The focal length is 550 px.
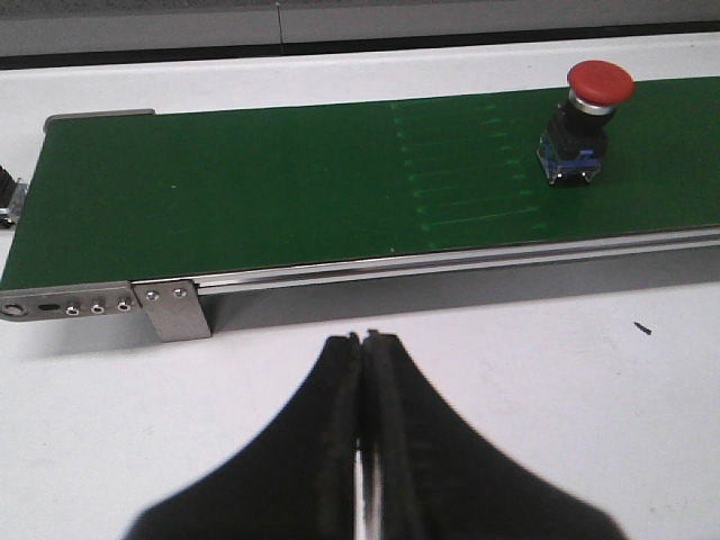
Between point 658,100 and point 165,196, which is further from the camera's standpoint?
point 658,100

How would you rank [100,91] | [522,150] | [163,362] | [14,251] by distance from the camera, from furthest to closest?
[100,91], [522,150], [163,362], [14,251]

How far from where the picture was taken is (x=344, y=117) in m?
0.41

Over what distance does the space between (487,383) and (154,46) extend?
0.46 metres

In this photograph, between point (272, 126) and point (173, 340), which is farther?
point (272, 126)

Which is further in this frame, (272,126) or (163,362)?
(272,126)

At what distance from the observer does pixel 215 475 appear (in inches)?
2.64

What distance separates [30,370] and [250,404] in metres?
0.14

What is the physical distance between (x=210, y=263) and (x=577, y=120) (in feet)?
0.78

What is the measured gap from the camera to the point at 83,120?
40.4 cm

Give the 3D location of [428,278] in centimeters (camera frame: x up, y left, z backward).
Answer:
(-2.5, -5.0, -41.2)

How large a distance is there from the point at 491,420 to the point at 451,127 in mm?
206

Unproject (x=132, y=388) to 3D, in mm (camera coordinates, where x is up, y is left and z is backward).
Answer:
(-92, 146, -354)

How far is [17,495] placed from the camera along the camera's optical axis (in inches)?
12.35

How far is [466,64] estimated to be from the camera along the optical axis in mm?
574

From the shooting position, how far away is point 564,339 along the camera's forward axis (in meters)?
0.38

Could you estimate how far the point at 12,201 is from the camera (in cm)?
41.7

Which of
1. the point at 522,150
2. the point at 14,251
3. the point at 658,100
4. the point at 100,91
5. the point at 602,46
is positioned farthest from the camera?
the point at 602,46

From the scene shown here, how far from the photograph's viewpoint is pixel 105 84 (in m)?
0.54

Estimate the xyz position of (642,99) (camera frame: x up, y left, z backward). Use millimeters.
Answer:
(112, -218, -429)

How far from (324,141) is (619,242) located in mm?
208

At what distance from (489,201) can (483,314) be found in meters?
0.08

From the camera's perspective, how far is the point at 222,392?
0.35 meters
